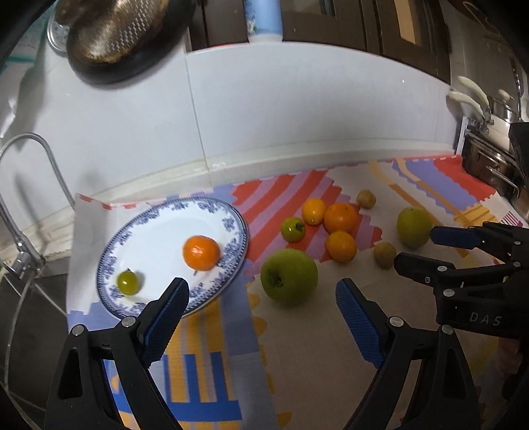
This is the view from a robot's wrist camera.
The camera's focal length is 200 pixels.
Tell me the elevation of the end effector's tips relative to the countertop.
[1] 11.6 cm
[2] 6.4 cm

2

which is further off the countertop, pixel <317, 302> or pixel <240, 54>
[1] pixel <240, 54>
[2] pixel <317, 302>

1

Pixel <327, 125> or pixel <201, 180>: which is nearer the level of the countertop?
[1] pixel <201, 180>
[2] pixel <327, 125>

1

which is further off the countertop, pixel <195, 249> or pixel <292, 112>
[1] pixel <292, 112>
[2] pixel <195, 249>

1

